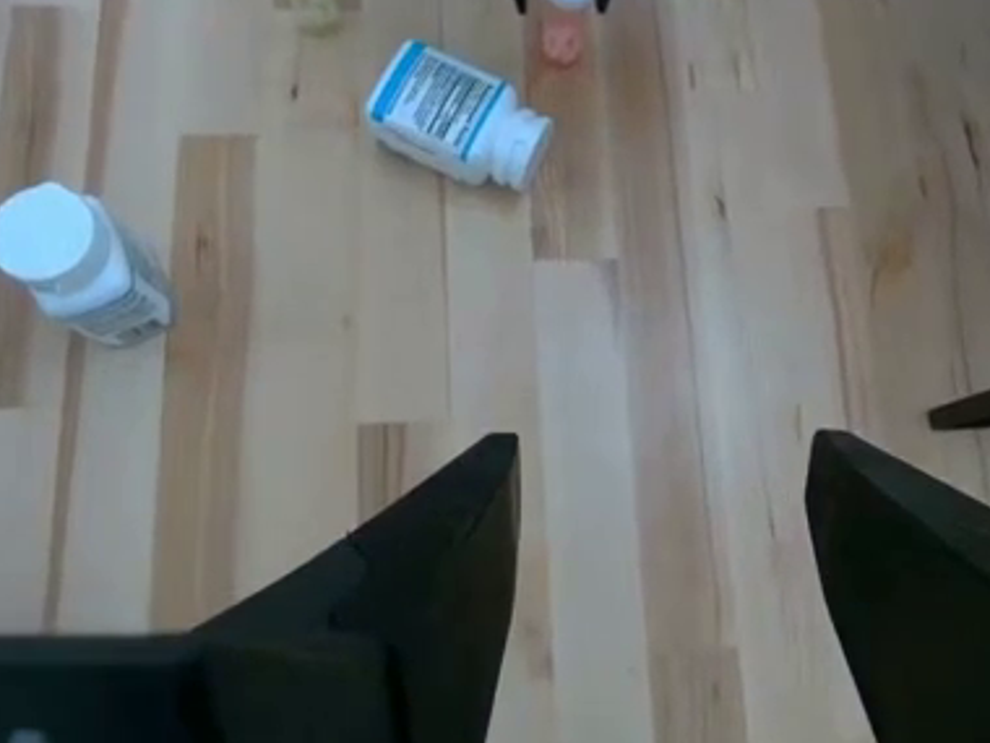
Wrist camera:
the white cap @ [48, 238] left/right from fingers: Left 22 centimetres
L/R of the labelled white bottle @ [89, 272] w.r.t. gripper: Left
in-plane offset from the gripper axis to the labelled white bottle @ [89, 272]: Left 21 centimetres; down 4 centimetres
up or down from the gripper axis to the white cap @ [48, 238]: Down
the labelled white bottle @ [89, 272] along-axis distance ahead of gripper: 23 centimetres
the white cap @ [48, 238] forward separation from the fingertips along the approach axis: 22 centimetres
